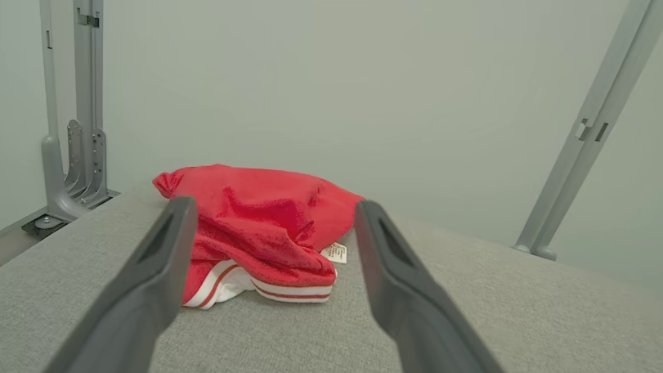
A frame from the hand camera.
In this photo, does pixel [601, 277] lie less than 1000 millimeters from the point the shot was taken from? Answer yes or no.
yes
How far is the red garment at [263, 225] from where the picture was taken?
about 299 millimeters
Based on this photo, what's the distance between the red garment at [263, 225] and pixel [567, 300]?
about 315 millimeters
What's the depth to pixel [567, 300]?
about 422 millimeters
